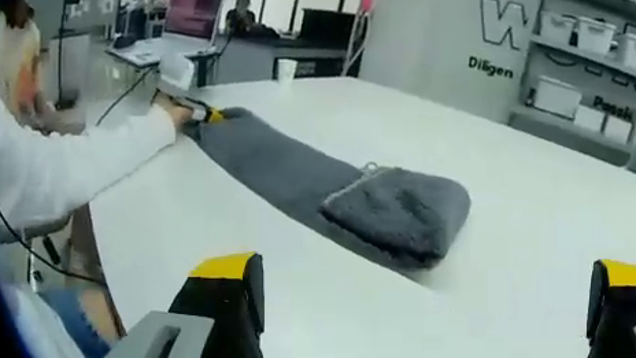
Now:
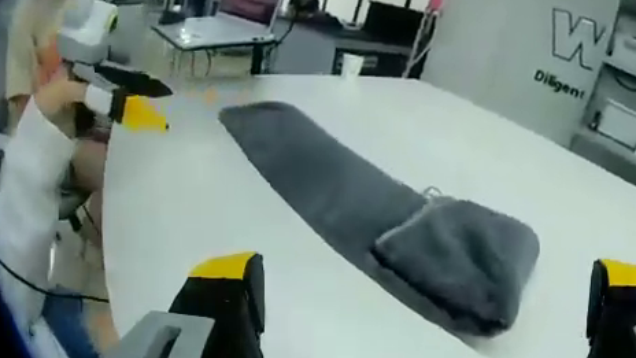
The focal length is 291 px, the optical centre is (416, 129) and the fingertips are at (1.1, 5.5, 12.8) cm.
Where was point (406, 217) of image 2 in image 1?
[347, 184]
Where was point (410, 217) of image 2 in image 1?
[351, 183]
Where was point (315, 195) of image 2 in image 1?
[270, 177]
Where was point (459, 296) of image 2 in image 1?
[398, 240]
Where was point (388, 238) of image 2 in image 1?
[333, 200]
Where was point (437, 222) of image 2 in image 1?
[376, 187]
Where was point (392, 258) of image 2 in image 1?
[338, 215]
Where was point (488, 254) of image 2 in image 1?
[419, 204]
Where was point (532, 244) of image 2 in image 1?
[460, 195]
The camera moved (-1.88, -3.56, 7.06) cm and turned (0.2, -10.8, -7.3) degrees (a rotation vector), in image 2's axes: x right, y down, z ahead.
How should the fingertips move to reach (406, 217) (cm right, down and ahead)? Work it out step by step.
Match in image 1: (347, 184)
Lens distortion: small
Without the rotation = (347, 184) rotated by (-0.2, 10.8, 7.3) degrees = (397, 178)
Parallax in y = 178 - 217 = -39 px
Pixels from centre = 178 - 129 = 49 px
Depth = (focal length * move down - pixels from centre * move ahead) / parallax = (291 * (-3.56) - 49 * 7.06) / (-39) = (-1035.96 - 345.94) / (-39) = -1381.9 / (-39) = 35.4 cm
Right of the camera: about -1.3 cm
Down from the camera: about 11.1 cm
From the fingertips = (right, down, depth) - fingertips = (-1.3, 11.1, 35.4) - (1.1, 5.5, 12.8) = (-2.4, 5.6, 22.6) cm
Would the fingertips close on that exact spot? no
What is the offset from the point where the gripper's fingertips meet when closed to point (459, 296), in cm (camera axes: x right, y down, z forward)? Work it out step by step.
Match in image 1: (398, 240)
Lens distortion: too large to triangulate
Estimated depth: about 23.8 cm
Right of the camera: about 4.0 cm
Down from the camera: about 15.7 cm
From the fingertips = (right, down, depth) - fingertips = (4.0, 15.7, 23.8) - (1.1, 5.5, 12.8) = (2.9, 10.2, 11.0) cm
Would the fingertips close on that exact spot? no
